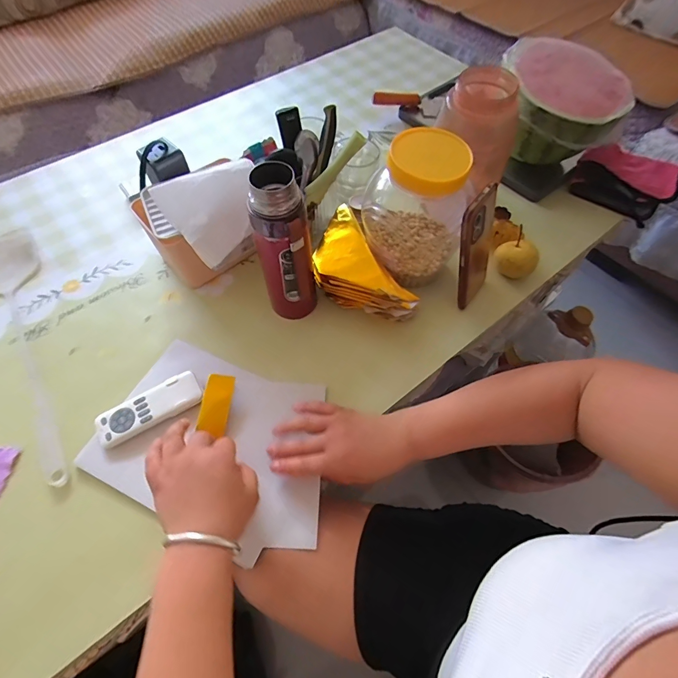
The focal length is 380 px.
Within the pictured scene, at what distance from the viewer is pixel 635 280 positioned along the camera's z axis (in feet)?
3.880

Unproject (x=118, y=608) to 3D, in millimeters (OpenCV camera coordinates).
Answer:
(-223, 272, 381)

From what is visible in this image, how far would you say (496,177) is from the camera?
0.574 meters

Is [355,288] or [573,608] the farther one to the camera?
[355,288]

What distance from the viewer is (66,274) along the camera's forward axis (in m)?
0.591

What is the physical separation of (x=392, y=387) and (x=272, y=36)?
4.151ft

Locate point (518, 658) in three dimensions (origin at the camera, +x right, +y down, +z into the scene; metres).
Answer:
(0.123, 0.219, 0.259)

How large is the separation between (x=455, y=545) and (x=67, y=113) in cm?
134.1

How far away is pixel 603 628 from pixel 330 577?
9.70 inches

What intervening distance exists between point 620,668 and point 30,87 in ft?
4.764

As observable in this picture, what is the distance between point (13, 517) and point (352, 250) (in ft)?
1.671

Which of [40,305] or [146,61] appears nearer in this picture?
[40,305]

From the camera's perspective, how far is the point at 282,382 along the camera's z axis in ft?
1.647

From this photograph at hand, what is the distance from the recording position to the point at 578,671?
0.739 ft

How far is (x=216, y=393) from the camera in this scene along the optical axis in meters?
0.463

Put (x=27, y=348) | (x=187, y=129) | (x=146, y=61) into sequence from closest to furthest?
1. (x=27, y=348)
2. (x=187, y=129)
3. (x=146, y=61)

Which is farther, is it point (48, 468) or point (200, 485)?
point (48, 468)

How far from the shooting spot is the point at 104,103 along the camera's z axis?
1048mm

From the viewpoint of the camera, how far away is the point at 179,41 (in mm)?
1079

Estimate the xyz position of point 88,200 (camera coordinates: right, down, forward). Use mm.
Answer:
(-442, -244, 666)

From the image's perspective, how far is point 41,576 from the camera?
39.8cm

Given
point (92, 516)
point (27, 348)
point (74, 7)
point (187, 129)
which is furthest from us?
point (74, 7)
